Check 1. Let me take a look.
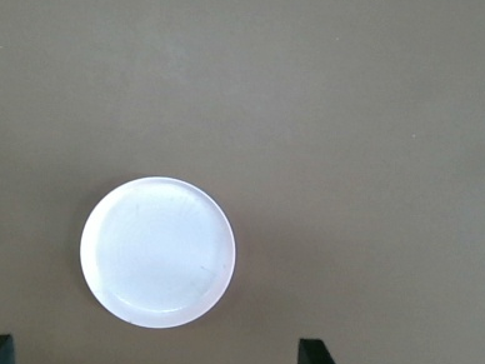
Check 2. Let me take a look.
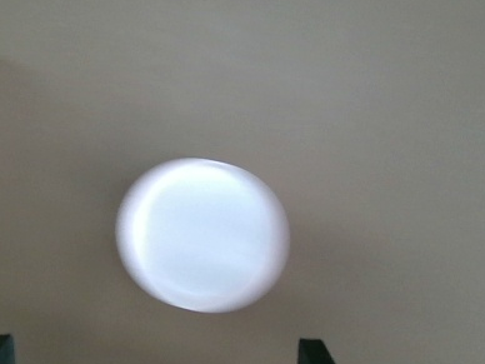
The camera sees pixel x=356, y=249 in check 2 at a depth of 24 in.
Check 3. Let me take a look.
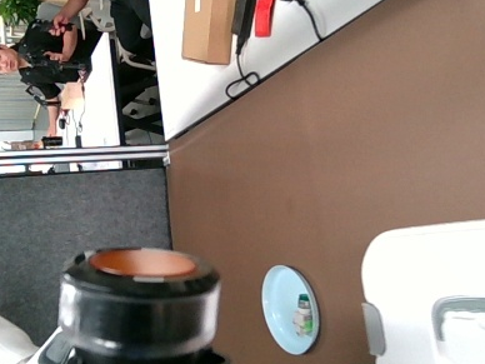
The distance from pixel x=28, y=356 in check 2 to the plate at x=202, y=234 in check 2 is 11 in.
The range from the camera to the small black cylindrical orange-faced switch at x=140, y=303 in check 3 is 4 in.
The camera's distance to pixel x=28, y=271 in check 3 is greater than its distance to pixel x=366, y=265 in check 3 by 31 in.
